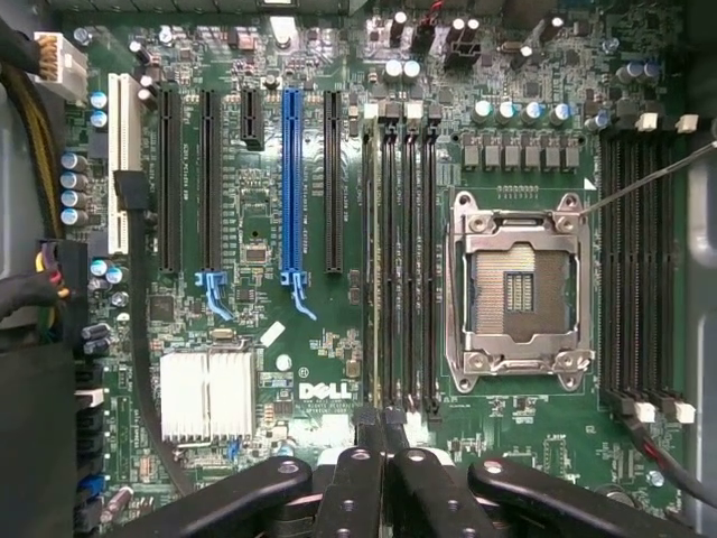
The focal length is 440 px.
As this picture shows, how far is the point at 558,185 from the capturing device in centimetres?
22.9

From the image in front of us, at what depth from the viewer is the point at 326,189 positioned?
0.728 ft

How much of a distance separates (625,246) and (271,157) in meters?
0.188

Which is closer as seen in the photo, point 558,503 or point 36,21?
point 558,503

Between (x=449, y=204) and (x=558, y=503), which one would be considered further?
(x=449, y=204)

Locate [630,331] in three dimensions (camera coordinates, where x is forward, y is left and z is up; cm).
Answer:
(22.7, -14.2, -2.9)

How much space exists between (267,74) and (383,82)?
0.060 m

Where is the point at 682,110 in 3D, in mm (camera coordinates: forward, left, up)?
(232, -174, 88)

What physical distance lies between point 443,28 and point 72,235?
0.217m

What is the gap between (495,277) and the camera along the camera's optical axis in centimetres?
22.5

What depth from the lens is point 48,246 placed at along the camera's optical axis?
0.195 metres

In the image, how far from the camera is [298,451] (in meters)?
0.224

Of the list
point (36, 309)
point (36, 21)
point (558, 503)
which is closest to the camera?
point (558, 503)

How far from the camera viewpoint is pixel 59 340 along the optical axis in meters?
0.199

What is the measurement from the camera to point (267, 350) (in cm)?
22.4

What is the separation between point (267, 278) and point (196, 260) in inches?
1.45

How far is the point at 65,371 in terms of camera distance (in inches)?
7.56

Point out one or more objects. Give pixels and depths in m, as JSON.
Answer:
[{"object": "CPU socket", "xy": [517, 293], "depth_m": 0.226}]
